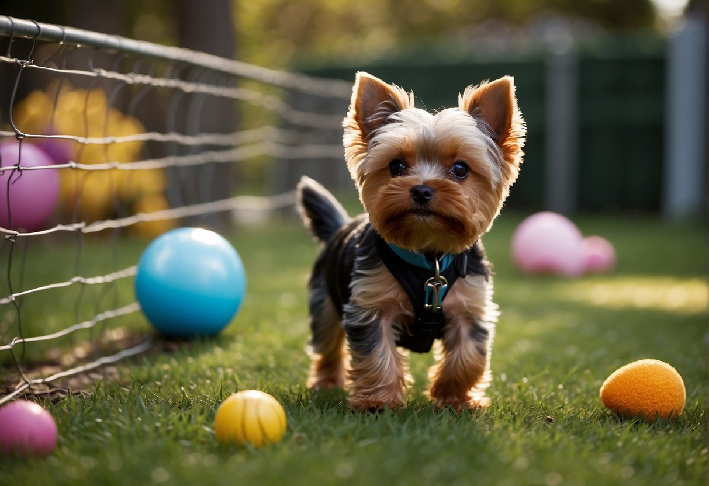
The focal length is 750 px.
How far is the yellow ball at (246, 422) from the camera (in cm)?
308.0
